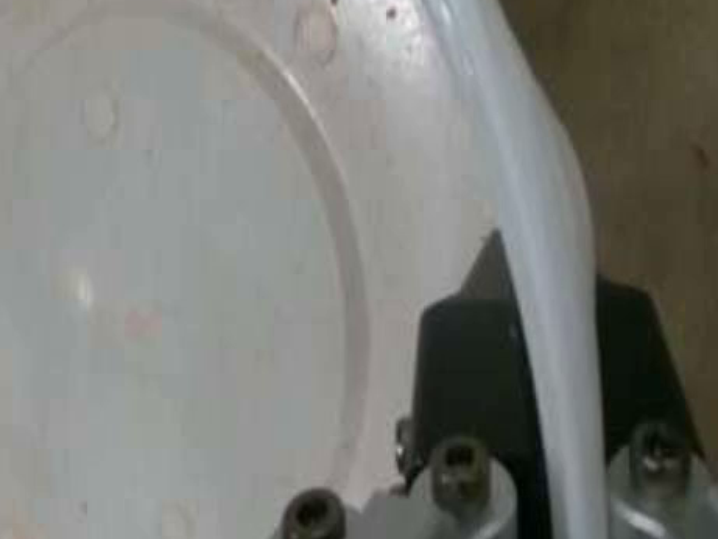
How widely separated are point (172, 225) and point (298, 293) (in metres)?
0.033

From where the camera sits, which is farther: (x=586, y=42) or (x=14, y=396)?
(x=586, y=42)

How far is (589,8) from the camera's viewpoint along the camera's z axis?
2.212ft

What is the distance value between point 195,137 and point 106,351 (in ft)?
0.154

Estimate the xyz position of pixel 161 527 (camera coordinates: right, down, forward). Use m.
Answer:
(-0.048, 0.048, 0.199)

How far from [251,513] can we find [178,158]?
6.6 cm

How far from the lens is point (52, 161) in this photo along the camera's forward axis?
7.71 inches

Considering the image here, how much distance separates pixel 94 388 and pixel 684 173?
0.593m

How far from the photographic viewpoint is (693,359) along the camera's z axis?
0.670 metres

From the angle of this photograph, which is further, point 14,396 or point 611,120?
point 611,120

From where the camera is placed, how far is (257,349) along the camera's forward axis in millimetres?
187

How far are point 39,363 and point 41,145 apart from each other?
41mm

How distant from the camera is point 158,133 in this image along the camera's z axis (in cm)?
18.6

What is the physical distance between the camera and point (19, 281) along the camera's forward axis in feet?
0.666

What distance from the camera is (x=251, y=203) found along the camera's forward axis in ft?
0.598

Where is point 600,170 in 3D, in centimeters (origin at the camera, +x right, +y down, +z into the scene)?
(22.4, -6.8, 67.9)

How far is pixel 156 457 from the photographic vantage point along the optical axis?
0.647ft

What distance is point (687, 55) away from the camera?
64.9cm

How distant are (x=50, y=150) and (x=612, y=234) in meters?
0.581

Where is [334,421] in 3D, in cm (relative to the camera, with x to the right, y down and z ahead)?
(-0.5, 2.7, 18.5)
